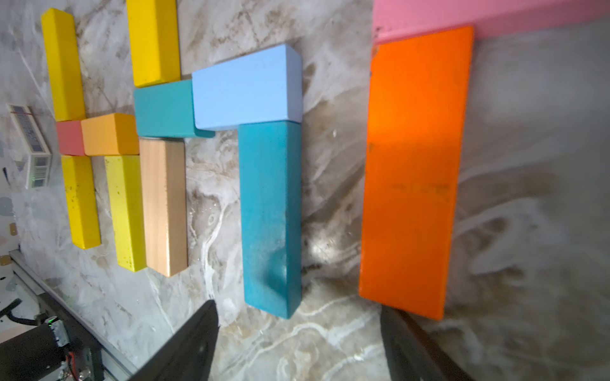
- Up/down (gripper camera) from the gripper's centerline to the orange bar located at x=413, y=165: Up
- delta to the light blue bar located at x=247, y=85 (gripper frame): Left by 2.5 cm, up by 8.4 cm and forward by 4.6 cm
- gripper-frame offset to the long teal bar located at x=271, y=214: Left by 1.5 cm, up by 3.2 cm and forward by 2.4 cm
